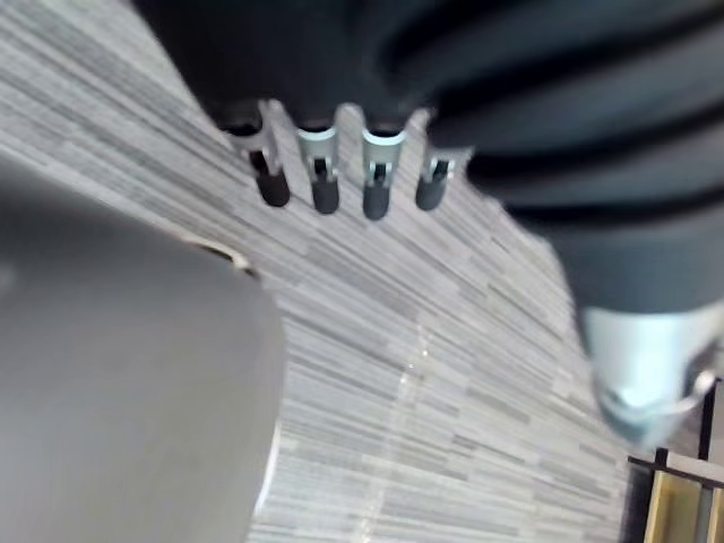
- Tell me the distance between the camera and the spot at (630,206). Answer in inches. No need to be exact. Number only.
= 3
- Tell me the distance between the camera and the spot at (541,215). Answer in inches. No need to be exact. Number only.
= 4
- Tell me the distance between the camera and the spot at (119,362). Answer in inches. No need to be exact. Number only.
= 3
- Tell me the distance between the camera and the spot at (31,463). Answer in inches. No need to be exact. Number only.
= 3
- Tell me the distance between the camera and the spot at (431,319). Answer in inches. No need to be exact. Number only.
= 31
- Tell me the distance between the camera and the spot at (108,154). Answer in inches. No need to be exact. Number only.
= 19
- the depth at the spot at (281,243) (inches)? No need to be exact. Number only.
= 24
